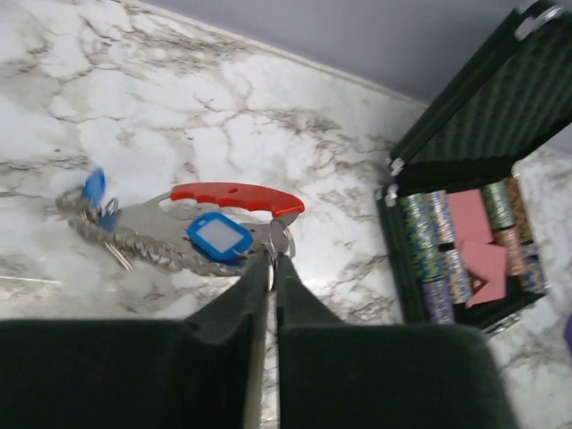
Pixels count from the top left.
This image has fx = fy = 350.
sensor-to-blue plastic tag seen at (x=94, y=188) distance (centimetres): 28.9
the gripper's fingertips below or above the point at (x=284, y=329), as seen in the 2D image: above
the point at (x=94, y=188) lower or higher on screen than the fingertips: higher
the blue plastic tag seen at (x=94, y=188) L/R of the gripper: left
